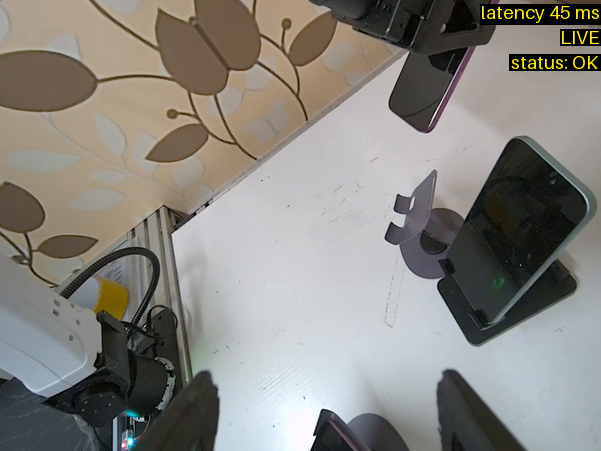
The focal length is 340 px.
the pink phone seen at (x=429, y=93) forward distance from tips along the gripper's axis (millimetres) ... 238
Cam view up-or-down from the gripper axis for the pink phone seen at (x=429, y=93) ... up
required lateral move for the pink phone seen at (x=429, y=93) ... right
